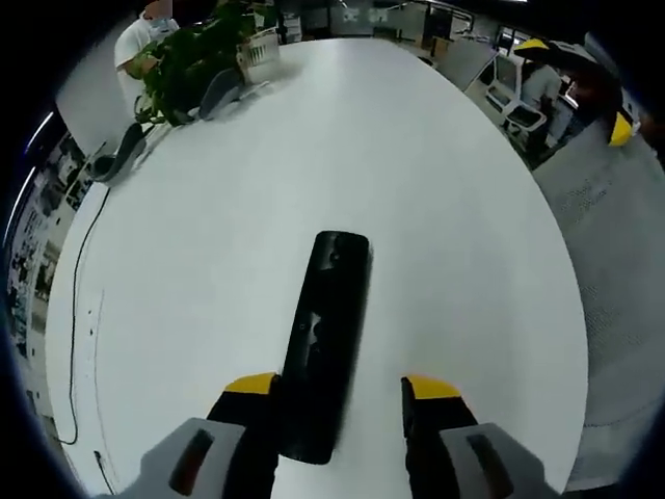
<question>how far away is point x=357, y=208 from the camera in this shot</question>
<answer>176 mm</answer>
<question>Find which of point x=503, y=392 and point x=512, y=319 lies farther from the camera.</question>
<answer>point x=512, y=319</answer>
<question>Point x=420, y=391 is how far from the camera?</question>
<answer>83 mm</answer>
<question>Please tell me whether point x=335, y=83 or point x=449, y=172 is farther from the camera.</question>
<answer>point x=335, y=83</answer>
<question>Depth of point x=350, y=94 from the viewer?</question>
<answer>277 mm</answer>
